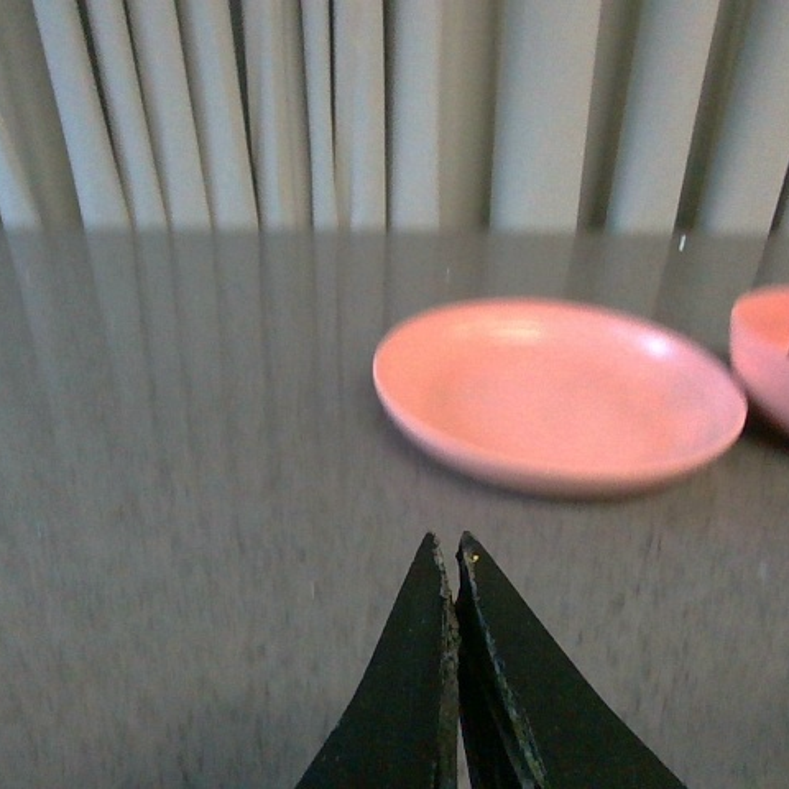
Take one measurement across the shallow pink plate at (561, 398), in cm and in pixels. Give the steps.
Real span ≈ 18.2 cm
Opposite edges: (377, 387), (744, 409)
Apparent span = sqrt((744 - 377)^2 + (409 - 387)^2) = 368 px
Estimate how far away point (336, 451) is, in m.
0.336
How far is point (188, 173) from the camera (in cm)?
68.7
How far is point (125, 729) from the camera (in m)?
0.201
